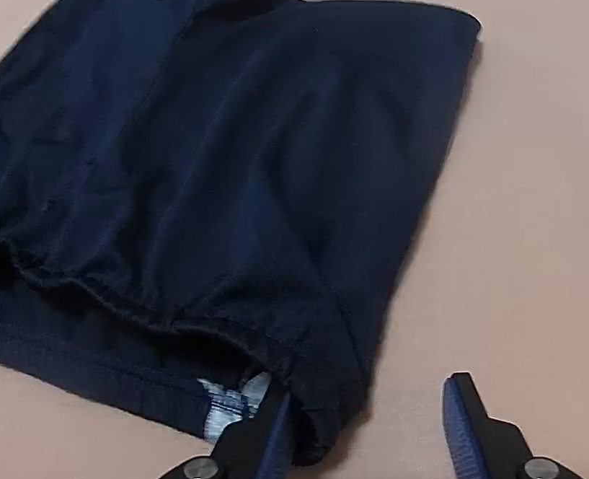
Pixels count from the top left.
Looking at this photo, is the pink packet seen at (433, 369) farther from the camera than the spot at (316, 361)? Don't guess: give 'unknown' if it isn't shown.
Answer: unknown
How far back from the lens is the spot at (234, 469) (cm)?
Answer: 7.7 cm.
